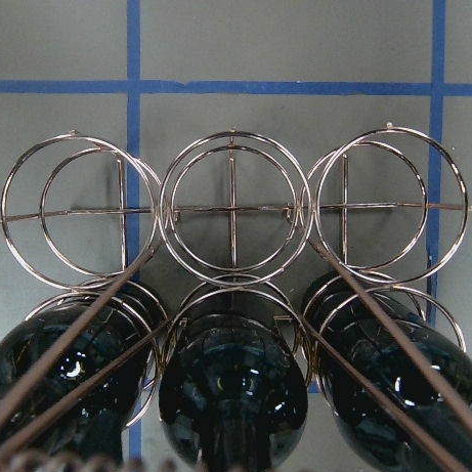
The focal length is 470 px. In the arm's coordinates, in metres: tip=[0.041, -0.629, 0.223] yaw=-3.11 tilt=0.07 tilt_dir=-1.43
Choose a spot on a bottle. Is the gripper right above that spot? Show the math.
Bottle: at (232, 391)
Where the gripper would land: (256, 379)
Gap right in the image ≈ -0.011 m
Gap up in the image ≈ -0.004 m
Image right, in the arm's axes = (cos(yaw), sin(yaw)) = (cos(-3.11), sin(-3.11)) = (-1.000, -0.032)
Image up, in the arm's axes = (-sin(yaw), cos(yaw)) = (0.032, -1.000)
Move = gap right × image right + gap up × image up = -0.011 × (-1.000, -0.032) + (-0.004) × (0.032, -1.000) = (0.011, 0.004) m
Target = tip + move = (0.041, -0.629) + (0.011, 0.004) = (0.052, -0.625) m
Length of the move = √(0.011² + 0.004²) = 0.012 m
Lined up (within 0.02 m)? 0.012 < 0.02, so yes
